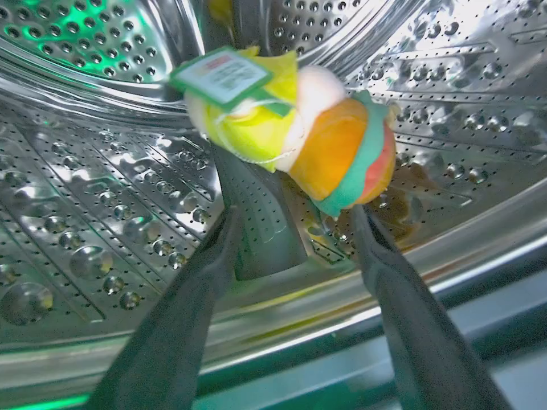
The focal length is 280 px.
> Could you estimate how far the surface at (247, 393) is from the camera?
11.4 centimetres or so.
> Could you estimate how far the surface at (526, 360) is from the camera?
8.8 centimetres or so.
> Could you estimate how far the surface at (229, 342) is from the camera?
12.4 centimetres or so.
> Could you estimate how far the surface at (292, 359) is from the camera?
11.9 centimetres or so.
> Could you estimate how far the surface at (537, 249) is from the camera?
9.6 centimetres or so.
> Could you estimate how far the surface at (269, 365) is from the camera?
11.9 centimetres or so.
